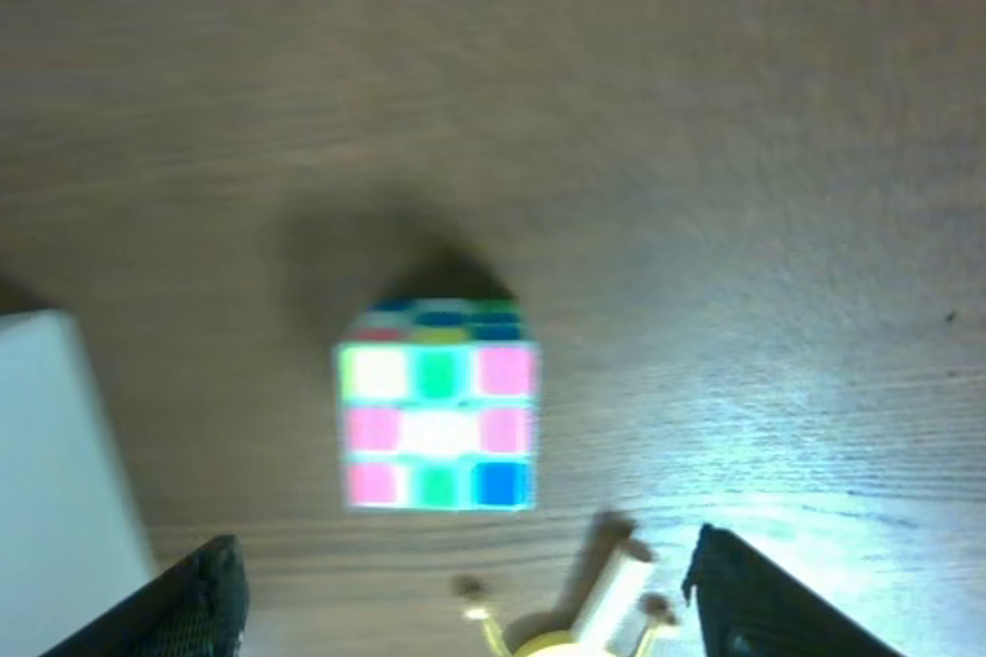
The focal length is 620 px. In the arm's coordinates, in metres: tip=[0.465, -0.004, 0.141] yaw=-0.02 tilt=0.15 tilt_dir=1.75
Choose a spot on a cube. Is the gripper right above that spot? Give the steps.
Cube: at (434, 354)
Going straight down, the gripper lands at: (463, 373)
Error right in the image ≈ -0.008 m
Error up in the image ≈ 0.005 m
Image right, in the arm's axes = (cos(yaw), sin(yaw)) = (cos(-0.02), sin(-0.02)) = (1.000, -0.020)
Image up, in the arm's axes = (-sin(yaw), cos(yaw)) = (0.020, 1.000)
Move = error right · image right + error up · image up = -0.008 · (1.000, -0.020) + 0.005 · (0.020, 1.000) = (-0.008, 0.005) m
New position = tip + move = (0.465, -0.004) + (-0.008, 0.005) = (0.457, 0.001) m
Length of the move = √((-0.008)² + 0.005²) = 0.009 m
Lined up (within 0.02 m)? 0.009 < 0.02, so yes
